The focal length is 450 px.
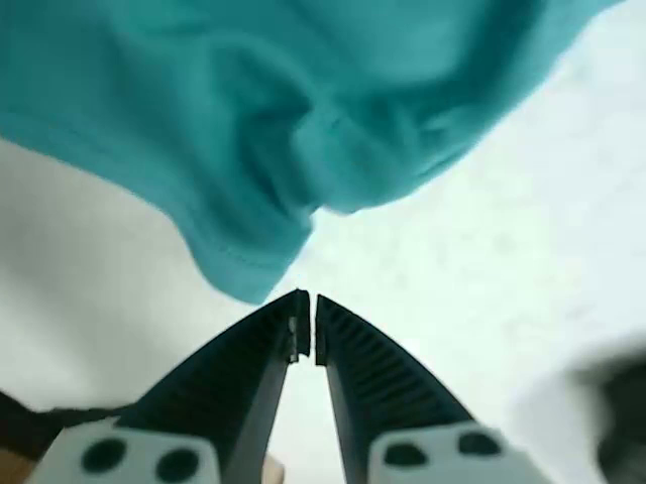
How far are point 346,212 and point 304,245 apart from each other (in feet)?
0.070

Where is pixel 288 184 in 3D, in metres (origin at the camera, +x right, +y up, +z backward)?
(-0.013, 0.017, -0.135)

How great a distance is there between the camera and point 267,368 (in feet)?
0.335

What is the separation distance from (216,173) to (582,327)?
0.446ft

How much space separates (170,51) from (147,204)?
0.054m

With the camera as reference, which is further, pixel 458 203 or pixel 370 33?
pixel 458 203

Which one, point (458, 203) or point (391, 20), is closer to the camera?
point (391, 20)

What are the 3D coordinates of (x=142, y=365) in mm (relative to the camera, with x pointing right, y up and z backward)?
(-81, -53, -195)

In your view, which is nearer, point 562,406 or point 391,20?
point 391,20

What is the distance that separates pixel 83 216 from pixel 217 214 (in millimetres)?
51

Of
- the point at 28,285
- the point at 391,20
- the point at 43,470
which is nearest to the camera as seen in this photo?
the point at 43,470

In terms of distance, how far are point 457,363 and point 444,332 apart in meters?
0.017

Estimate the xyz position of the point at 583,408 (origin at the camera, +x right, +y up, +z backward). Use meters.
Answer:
(0.100, -0.067, -0.182)

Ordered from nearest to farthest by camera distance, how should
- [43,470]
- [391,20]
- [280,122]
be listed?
[43,470] → [391,20] → [280,122]

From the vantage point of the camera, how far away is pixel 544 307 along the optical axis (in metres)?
0.159

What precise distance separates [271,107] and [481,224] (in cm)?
7.4

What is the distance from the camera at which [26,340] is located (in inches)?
7.64

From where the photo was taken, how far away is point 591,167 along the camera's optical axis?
0.133 metres

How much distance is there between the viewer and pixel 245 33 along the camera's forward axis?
0.115 meters

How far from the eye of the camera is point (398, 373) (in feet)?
0.325

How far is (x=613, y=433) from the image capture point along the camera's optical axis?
6.19 inches

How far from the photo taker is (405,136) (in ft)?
0.398

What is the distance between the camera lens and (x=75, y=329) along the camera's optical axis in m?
0.187
